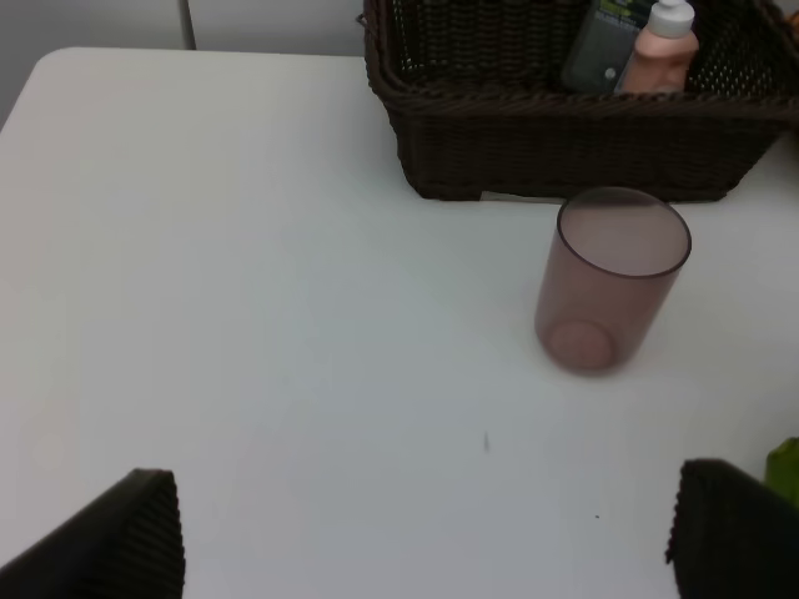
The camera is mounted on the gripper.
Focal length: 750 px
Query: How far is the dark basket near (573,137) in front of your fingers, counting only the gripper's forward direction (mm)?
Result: 382 millimetres
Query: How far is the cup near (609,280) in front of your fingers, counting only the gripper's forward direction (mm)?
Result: 249 millimetres
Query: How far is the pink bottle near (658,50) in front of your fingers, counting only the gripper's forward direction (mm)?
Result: 414 millimetres
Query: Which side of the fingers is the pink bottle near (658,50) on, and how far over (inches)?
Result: right 6.4 inches
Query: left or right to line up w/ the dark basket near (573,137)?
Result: right
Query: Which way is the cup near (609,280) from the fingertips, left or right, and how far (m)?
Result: right 0.099 metres
